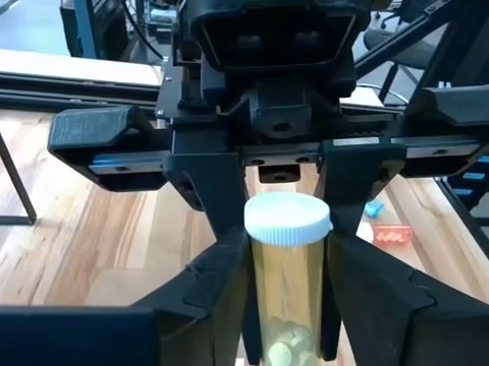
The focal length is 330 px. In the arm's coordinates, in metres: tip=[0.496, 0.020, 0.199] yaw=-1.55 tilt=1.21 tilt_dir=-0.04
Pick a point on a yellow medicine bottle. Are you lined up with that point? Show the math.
Yellow medicine bottle: at (287, 224)
Where the gripper would land if lowered straight down: (294, 243)
Offset right in the image ≈ -0.005 m
Offset up in the image ≈ -0.006 m (as if seen from straight overhead; perspective puts the point's pixel above the landing spot)
Image right, in the arm's axes = (cos(yaw), sin(yaw)) = (cos(-1.55), sin(-1.55)) = (0.021, -1.000)
Image up, in the arm's axes = (-sin(yaw), cos(yaw)) = (1.000, 0.021)
Move = offset right × image right + offset up × image up = -0.005 × (0.021, -1.000) + (-0.006) × (1.000, 0.021) = (-0.006, 0.005) m
New position = tip + move = (0.496, 0.020) + (-0.006, 0.005) = (0.490, 0.025) m
Distance to move = √((-0.006)² + 0.005²) = 0.008 m
Lined up (within 0.02 m)? 0.008 < 0.02, so yes
